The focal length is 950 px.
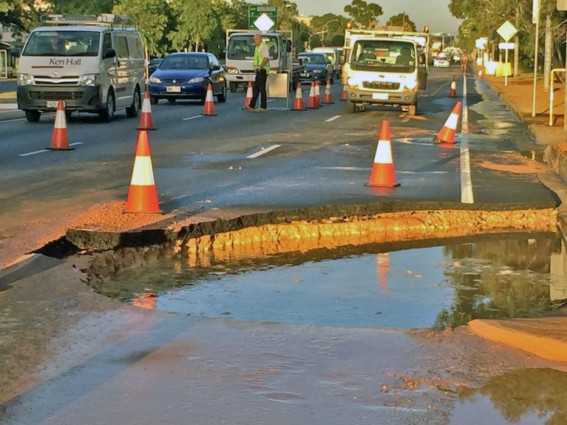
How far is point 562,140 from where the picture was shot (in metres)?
19.2

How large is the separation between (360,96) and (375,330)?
70.0ft

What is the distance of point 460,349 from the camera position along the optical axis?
5.38 m

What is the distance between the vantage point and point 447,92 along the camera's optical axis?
44805 mm

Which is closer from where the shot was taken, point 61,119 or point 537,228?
point 537,228

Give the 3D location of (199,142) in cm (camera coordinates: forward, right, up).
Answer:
(1754, -154, 129)

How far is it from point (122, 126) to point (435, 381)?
55.0 feet

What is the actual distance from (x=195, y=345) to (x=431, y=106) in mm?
27601

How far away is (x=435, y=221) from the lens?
1002cm

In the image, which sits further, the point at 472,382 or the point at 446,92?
the point at 446,92

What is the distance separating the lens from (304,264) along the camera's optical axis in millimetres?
8218

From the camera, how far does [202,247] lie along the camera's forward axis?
28.7ft

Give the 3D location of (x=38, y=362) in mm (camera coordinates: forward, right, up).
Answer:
(5108, -1311, -804)

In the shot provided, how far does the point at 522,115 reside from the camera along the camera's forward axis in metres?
26.2

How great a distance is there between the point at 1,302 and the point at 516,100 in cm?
3059

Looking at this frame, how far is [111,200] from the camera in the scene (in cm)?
1035

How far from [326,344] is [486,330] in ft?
3.25

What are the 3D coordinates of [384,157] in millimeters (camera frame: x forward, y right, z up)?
(11767, 1252, 676)

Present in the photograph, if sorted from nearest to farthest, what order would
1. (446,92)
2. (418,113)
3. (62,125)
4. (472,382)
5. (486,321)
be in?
(472,382), (486,321), (62,125), (418,113), (446,92)

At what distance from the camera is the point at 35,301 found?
20.6 feet

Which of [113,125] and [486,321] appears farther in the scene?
[113,125]

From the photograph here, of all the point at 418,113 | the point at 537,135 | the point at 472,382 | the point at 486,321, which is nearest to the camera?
the point at 472,382

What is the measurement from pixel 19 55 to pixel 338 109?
1097cm
